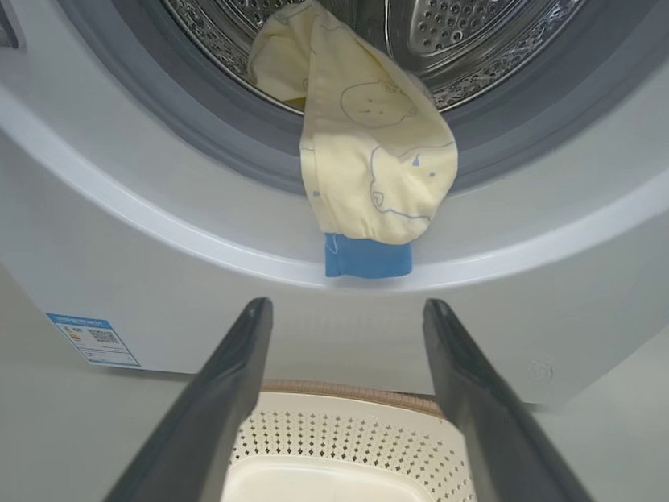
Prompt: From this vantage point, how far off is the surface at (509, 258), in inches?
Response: About 11.2 in

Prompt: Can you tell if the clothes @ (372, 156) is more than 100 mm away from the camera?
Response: Yes

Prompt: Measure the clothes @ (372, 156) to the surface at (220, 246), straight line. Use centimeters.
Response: About 13.9 cm

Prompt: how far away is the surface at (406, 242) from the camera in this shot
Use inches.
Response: About 10.3 in

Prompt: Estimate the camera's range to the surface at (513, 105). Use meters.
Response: About 0.233 m

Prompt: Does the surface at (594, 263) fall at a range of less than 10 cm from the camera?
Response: No

